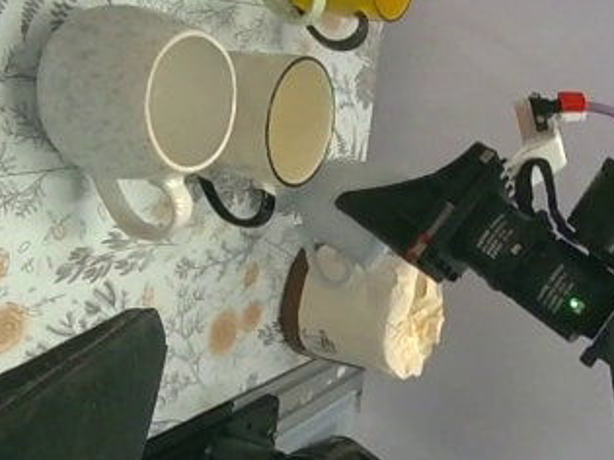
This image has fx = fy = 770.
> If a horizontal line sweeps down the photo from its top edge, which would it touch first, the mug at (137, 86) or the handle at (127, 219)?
the mug
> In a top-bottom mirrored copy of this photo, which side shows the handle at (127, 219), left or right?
left
